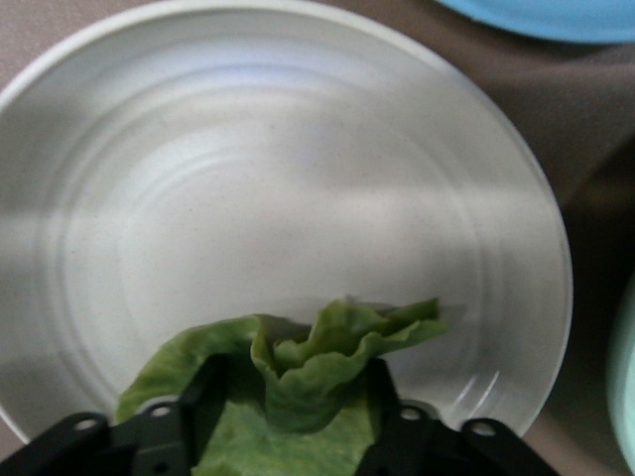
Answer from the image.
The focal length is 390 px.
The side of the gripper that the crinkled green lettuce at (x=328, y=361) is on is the right.
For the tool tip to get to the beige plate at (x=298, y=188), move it 0.3 centimeters right, 8.3 centimeters up and 2.9 centimeters back.
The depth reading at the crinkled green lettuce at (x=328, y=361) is 12.6 centimeters.
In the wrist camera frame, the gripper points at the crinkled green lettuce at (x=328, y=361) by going up.
